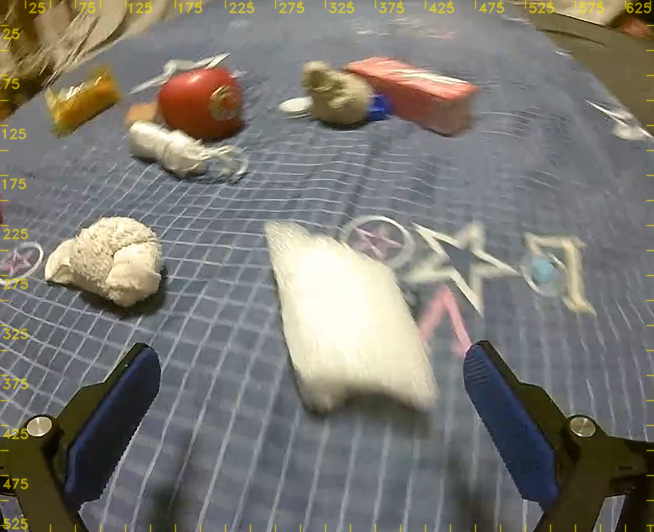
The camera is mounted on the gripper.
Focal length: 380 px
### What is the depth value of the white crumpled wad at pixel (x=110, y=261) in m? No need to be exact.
0.17 m

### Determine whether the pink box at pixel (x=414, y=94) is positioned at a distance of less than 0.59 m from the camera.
yep

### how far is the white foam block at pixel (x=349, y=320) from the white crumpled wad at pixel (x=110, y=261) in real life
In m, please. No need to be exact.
0.12 m

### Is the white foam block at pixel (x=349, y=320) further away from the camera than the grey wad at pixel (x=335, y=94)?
nope

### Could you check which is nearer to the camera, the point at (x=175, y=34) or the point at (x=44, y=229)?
the point at (x=44, y=229)

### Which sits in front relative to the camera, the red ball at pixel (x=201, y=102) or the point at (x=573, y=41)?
the red ball at pixel (x=201, y=102)

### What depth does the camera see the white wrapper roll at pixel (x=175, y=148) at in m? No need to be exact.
0.27 m

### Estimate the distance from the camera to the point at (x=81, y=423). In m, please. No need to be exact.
0.06 m

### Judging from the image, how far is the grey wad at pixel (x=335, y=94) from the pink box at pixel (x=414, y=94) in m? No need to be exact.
0.07 m

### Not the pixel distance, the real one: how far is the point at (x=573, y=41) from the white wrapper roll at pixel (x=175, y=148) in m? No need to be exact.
0.87 m

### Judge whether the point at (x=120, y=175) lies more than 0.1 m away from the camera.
yep

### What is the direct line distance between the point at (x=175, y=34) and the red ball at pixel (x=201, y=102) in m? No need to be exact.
0.49 m

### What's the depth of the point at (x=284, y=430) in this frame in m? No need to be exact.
0.15 m

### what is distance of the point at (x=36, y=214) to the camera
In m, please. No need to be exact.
0.25 m

